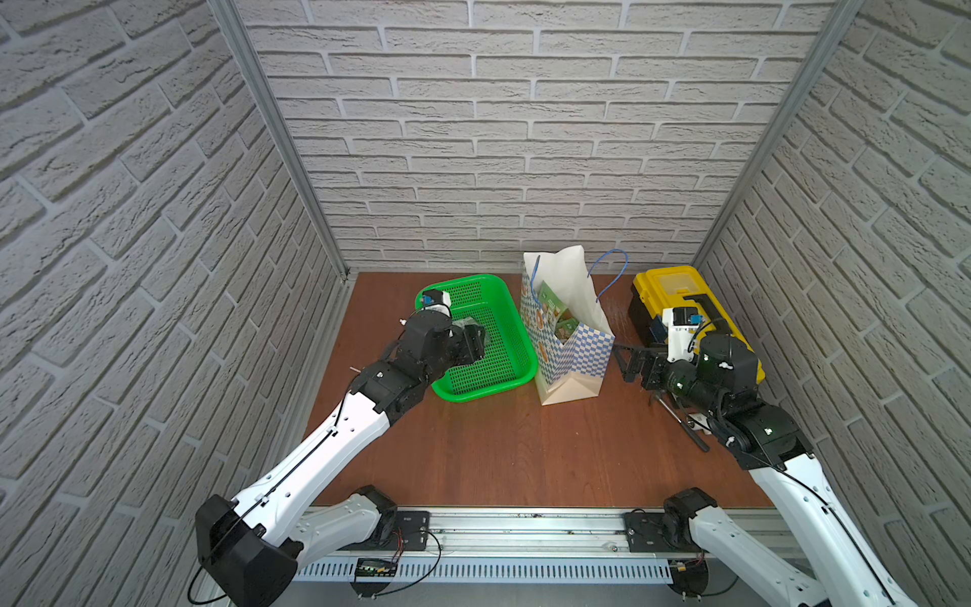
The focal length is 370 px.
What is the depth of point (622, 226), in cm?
113.2
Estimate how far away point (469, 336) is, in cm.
65.5
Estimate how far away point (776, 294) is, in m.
0.888
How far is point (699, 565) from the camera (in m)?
0.724
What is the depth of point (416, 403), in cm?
54.4
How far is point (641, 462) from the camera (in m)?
0.852
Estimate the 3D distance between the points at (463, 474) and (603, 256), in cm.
58.3
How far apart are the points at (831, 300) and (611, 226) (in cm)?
55.9
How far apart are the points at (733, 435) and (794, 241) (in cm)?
61.1
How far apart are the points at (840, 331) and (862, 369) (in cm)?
8.0
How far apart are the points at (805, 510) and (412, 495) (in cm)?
69.1
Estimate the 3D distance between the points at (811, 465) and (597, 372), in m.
0.437
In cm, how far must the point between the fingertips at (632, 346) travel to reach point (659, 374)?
10.3
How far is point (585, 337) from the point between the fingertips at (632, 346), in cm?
10.5
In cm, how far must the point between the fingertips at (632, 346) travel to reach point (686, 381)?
14.5
